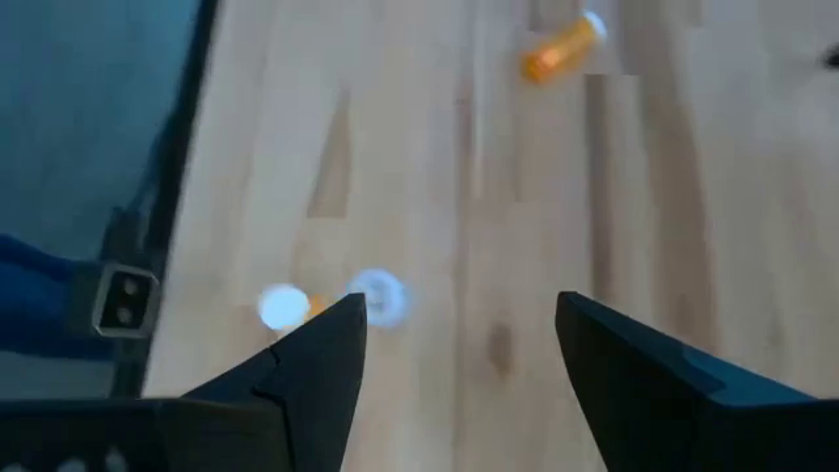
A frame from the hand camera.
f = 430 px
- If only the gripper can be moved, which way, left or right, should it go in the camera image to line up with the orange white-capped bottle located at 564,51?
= right
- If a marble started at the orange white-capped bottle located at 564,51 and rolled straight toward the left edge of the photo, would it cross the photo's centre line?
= yes
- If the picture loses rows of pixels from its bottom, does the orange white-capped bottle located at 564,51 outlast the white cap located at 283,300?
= yes
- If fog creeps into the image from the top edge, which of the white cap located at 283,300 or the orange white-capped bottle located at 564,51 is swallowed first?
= the orange white-capped bottle
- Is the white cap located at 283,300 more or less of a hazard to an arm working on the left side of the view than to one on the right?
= more
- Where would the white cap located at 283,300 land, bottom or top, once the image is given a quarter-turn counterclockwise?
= bottom
